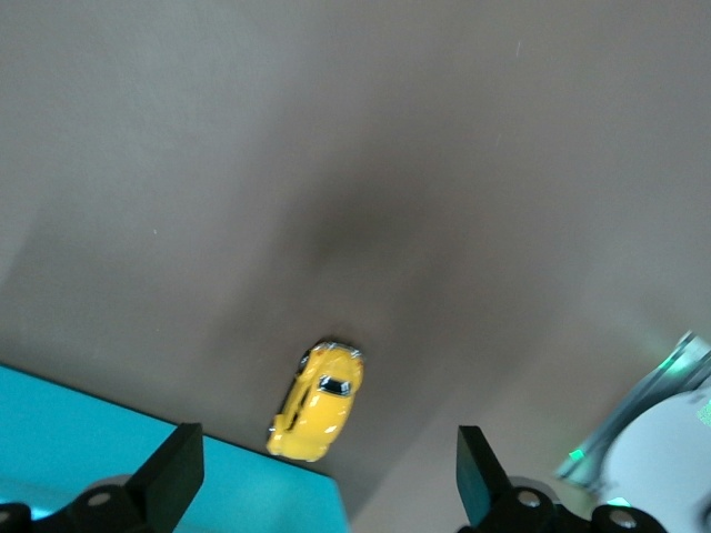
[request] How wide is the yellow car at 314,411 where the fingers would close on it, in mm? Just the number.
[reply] 47
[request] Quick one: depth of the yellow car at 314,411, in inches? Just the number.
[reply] 12.4
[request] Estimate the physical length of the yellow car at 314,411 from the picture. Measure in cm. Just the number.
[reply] 9.9
